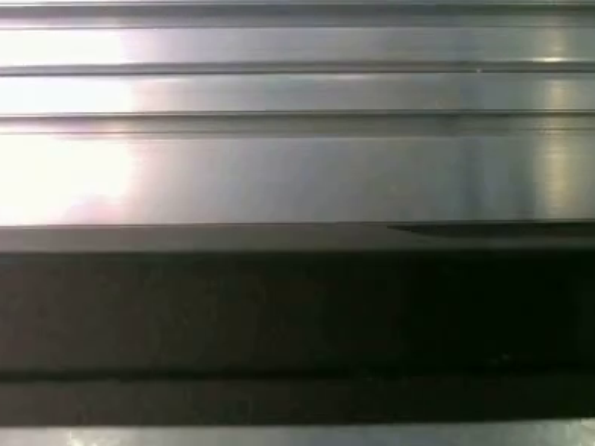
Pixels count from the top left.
point <425, 91> distance to camera	216 millimetres.
Euclidean point <425, 91>–point <75, 155>	131 millimetres.
point <222, 53> range from camera	220 millimetres.
point <117, 34> z-depth	222 millimetres.
range point <117, 34> to point <360, 205>	108 millimetres.
camera depth of point <178, 84>	223 millimetres.
